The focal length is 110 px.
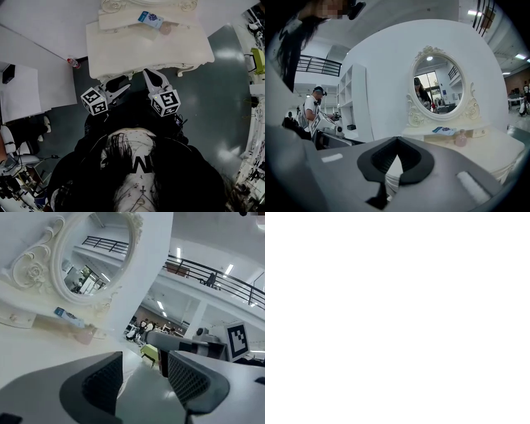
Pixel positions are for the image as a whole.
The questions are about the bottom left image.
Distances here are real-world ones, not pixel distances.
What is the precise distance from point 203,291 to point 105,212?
3.074 m

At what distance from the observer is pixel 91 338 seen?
576mm

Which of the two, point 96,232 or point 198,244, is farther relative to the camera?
point 96,232

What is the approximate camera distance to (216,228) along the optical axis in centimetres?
244.1

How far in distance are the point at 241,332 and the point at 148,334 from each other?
0.169 metres

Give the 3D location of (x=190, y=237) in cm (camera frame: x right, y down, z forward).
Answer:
(250.9, -353.2, 337.7)

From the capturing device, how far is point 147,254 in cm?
85.8

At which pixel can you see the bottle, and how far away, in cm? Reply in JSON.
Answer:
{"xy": [86, 333], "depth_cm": 55.3}

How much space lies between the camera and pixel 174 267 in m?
3.171

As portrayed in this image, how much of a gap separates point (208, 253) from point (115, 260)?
4.202m

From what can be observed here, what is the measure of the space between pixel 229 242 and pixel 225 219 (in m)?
0.949

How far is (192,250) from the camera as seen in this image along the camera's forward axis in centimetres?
380.7

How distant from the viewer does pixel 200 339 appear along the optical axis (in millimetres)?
183

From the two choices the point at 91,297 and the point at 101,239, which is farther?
the point at 101,239

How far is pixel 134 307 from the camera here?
125.2 cm

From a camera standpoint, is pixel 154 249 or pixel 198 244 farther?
pixel 198 244

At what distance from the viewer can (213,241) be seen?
293.6cm

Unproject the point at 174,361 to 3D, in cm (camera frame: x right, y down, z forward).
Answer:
(4.2, 4.7, 10.5)
